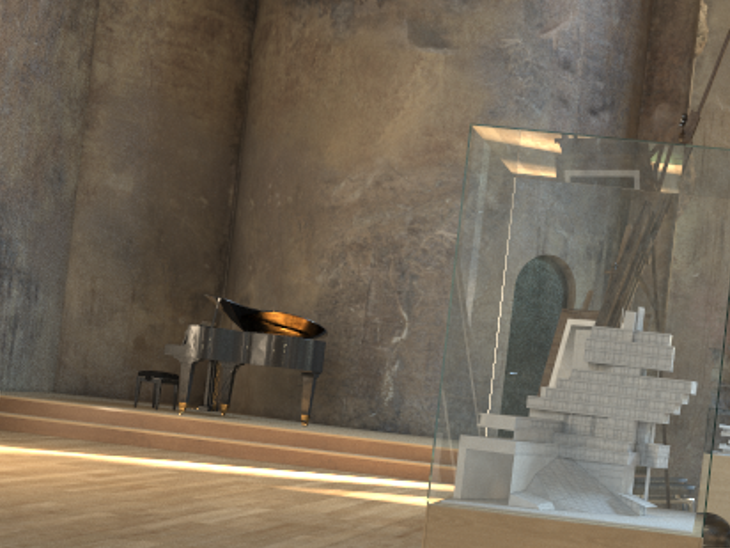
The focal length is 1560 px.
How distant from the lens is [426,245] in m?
18.0

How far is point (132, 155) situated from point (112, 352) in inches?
93.9

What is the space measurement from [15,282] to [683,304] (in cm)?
4198

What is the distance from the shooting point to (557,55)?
1842cm

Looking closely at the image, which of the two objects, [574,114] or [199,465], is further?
[574,114]

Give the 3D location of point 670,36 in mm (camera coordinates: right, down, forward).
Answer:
(3856, -3002, 19571)

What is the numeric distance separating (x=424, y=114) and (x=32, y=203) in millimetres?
4492

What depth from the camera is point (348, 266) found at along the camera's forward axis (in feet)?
59.9

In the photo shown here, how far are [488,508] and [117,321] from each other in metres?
13.8

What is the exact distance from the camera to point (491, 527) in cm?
328

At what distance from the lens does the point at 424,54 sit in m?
18.2

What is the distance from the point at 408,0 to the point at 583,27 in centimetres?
211

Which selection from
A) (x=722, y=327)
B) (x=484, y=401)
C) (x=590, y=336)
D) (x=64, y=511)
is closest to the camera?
(x=64, y=511)

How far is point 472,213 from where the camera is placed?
45.9 metres

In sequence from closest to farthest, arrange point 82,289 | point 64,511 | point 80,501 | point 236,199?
point 64,511
point 80,501
point 82,289
point 236,199

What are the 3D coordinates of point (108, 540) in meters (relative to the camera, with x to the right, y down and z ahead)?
(-1.28, 1.35, 8.05)

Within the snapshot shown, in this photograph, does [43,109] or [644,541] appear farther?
[43,109]

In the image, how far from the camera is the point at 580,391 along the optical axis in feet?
105

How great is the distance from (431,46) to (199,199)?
12.3ft

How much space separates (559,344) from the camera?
193 feet

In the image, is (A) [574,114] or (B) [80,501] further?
(A) [574,114]

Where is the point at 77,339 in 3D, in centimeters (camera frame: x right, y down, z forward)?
(-339, 80, 1920)

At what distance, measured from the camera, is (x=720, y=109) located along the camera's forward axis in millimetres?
11032
